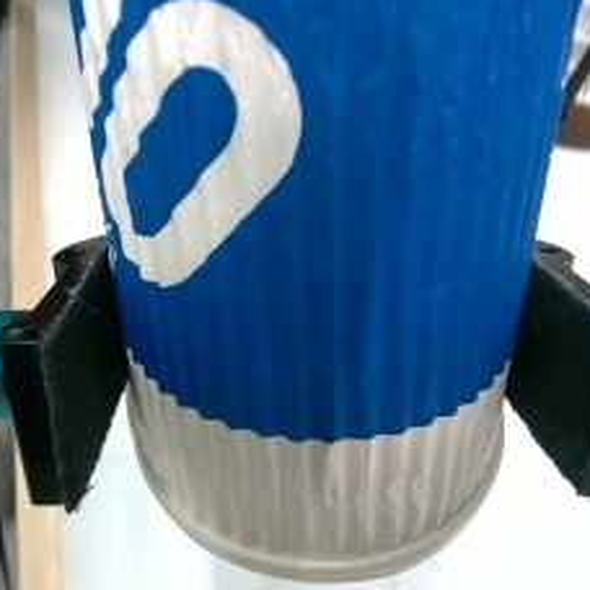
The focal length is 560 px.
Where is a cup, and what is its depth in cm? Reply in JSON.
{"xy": [324, 128], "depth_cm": 5.7}
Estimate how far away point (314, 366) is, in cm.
7.0
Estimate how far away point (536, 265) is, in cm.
9.3
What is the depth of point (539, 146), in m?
0.067
